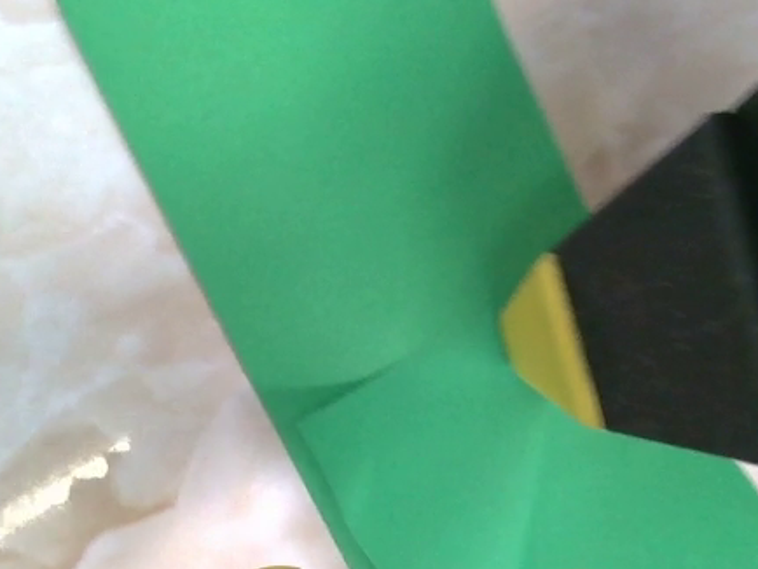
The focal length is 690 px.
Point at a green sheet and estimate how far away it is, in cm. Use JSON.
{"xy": [316, 91], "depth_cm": 15.6}
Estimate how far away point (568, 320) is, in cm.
13.3
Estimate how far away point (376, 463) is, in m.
0.16
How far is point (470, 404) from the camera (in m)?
0.17
